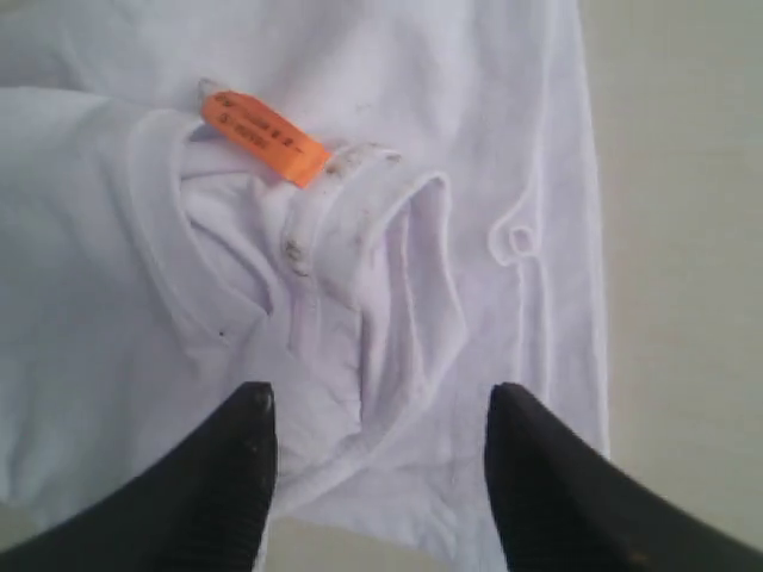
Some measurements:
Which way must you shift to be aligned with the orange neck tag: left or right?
Looks like left.
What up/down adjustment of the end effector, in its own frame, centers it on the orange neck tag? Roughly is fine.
Go 0.05 meters up.
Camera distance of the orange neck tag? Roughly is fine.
Somewhere near 0.19 meters.
